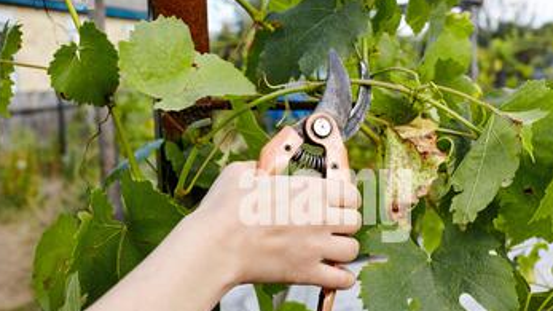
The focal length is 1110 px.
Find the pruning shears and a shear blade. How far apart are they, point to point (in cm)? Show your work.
Pruning shears: pixel (322, 139), depth ≈ 75.3 cm
Shear blade: pixel (337, 93), depth ≈ 79.1 cm
Difference across the image ≈ 3.7 cm
Depth difference = 79.1 − 75.3 = 3.8 cm
Distance = √(difference across the image² + depth difference²) = √(3.7² + 3.8²) = 5.3 cm
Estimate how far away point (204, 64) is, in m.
0.822
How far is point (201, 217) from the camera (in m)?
0.668
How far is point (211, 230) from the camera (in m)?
0.660
